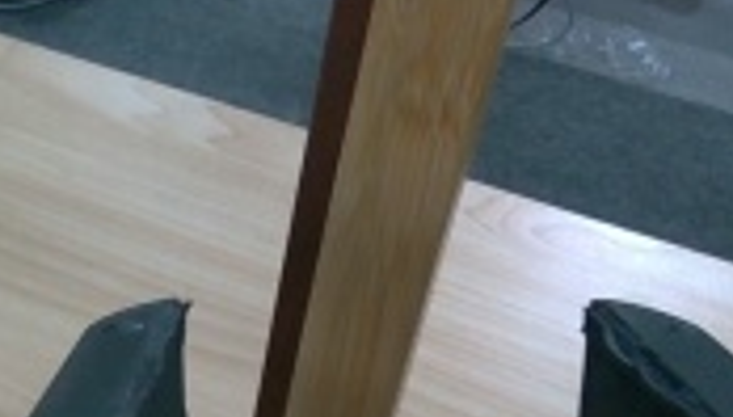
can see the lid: N
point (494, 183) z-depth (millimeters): 1415
